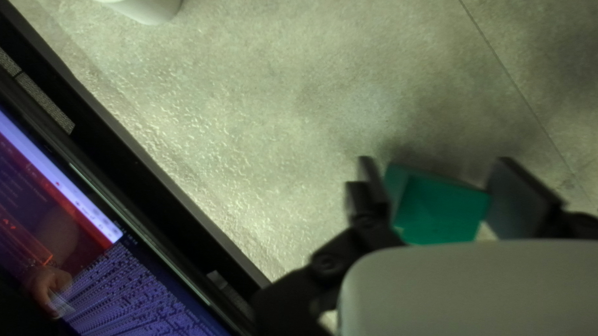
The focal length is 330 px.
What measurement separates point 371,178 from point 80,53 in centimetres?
15.3

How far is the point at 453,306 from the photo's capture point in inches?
2.65

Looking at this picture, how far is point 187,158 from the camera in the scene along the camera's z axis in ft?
0.578

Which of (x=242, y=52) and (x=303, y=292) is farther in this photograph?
(x=242, y=52)

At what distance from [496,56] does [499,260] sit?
0.132 m

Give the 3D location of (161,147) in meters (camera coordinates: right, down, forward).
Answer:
(-0.072, -0.011, 0.175)

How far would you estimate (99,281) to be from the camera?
0.676 feet

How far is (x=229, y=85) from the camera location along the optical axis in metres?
0.169

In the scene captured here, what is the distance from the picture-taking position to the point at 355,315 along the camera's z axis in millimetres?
69

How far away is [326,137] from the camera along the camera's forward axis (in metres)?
0.175

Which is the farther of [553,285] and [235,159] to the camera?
[235,159]

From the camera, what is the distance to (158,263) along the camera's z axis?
0.169m

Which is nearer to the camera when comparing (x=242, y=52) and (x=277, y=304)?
(x=277, y=304)

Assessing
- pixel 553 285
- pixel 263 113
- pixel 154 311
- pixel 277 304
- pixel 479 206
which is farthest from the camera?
pixel 154 311

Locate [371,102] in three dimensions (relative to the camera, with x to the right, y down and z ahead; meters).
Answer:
(0.037, -0.034, 0.172)

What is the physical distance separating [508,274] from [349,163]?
110 millimetres

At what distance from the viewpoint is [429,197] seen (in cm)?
15.0

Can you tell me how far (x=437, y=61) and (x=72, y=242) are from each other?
226mm

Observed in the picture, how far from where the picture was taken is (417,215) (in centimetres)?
15.2

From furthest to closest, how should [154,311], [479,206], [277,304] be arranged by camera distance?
[154,311]
[479,206]
[277,304]

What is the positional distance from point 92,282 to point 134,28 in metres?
0.157

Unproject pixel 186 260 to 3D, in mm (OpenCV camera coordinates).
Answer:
(-57, 47, 168)

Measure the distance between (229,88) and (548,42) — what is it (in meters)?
0.163
